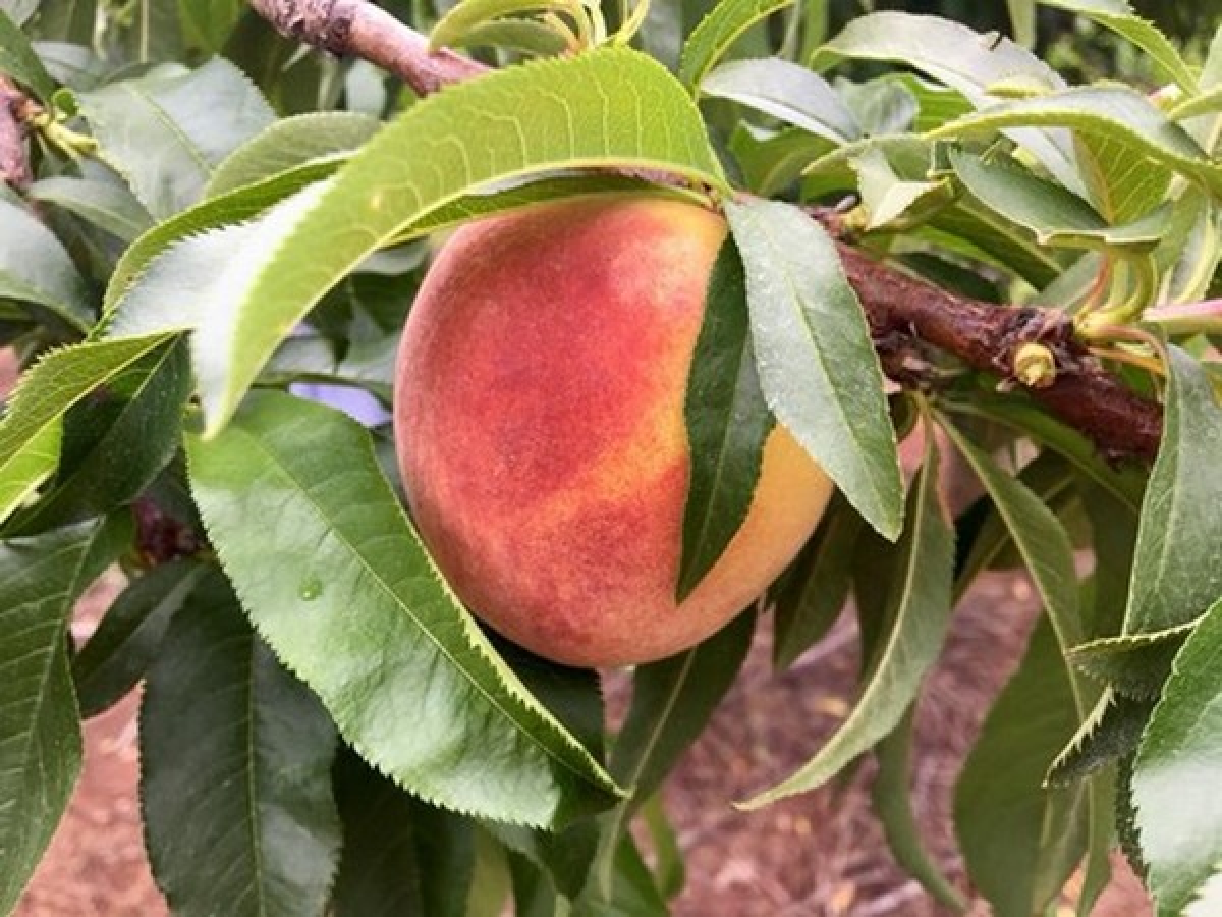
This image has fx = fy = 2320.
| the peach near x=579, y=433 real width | 0.079 m |
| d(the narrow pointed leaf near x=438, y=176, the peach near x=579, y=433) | 0.072 m |
